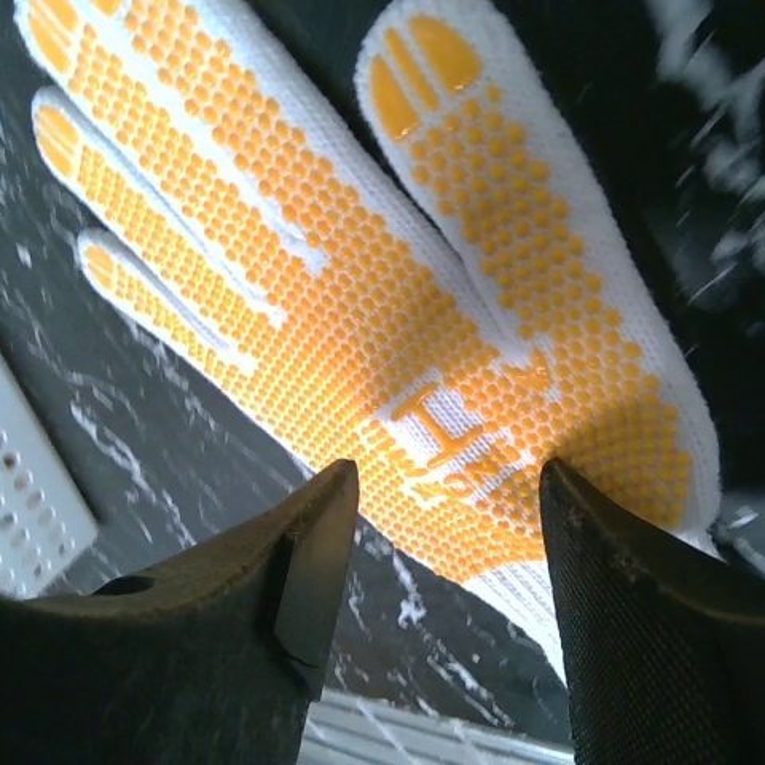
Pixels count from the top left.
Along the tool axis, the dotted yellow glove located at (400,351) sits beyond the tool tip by 0.6 inches.
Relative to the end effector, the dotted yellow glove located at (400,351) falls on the left.
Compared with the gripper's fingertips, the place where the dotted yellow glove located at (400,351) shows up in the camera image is higher.
